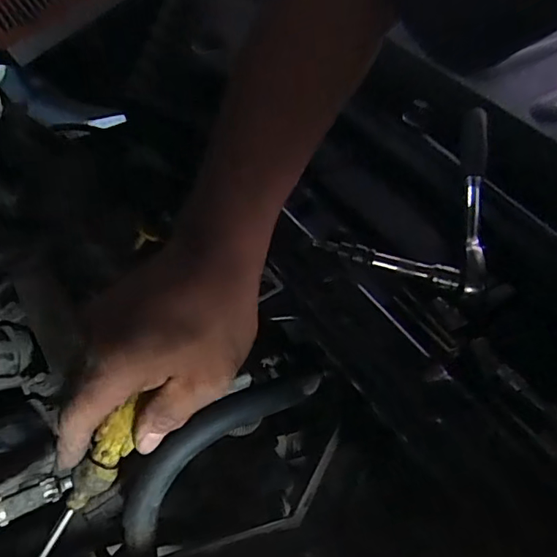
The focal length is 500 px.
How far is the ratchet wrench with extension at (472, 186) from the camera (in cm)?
40.7
